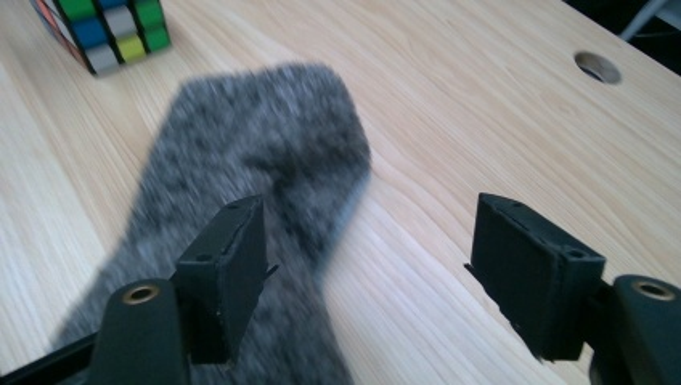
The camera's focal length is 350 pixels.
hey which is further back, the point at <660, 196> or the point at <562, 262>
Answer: the point at <660, 196>
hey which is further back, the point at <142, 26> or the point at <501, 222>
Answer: the point at <142, 26>
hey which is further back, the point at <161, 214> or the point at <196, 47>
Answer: the point at <196, 47>
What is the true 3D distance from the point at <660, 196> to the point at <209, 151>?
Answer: 32.2 cm
